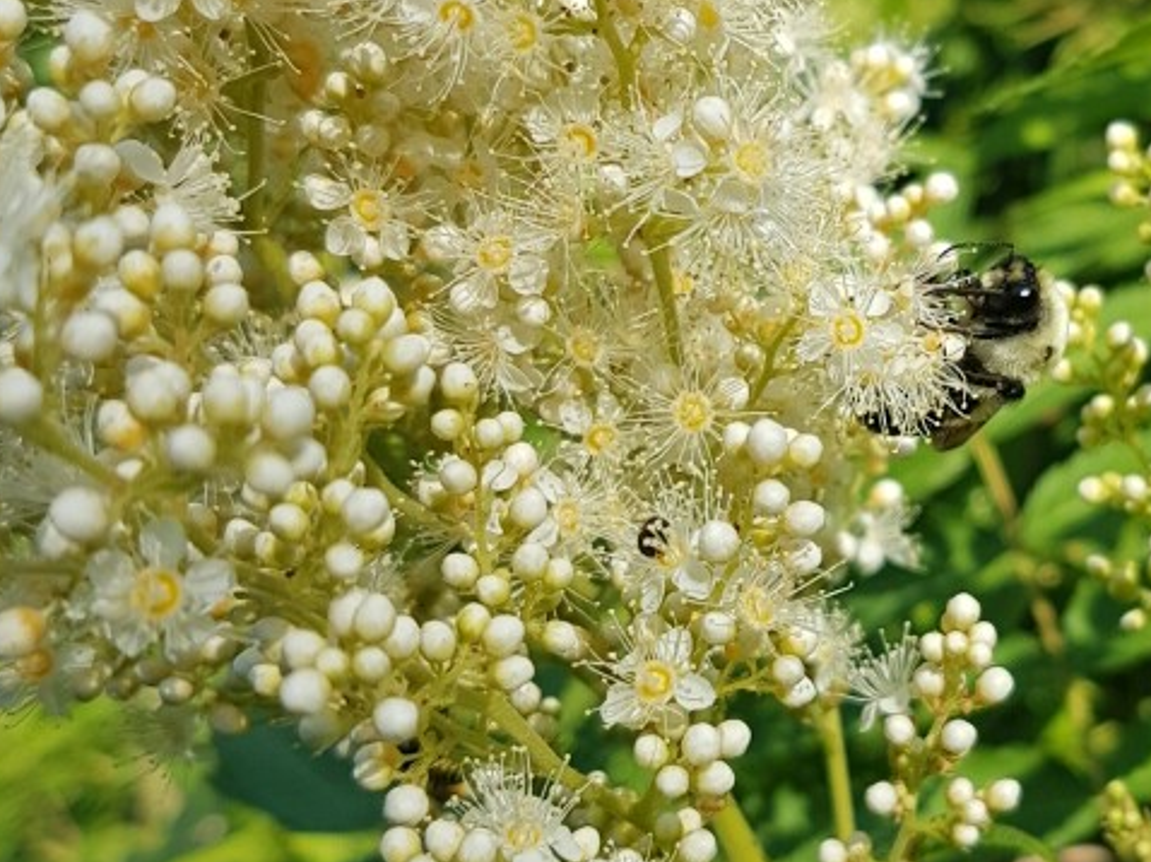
Can you tell if the surface at (615, 287) is more than 100 millimeters away from the camera?
Yes.

Give an estimate of the distance between the small white flower at (157, 593) and the surface at (644, 355).
Roughly 43 millimeters.

What's the distance to the small white flower at (157, 593) from the camera position?
151 millimeters or so.

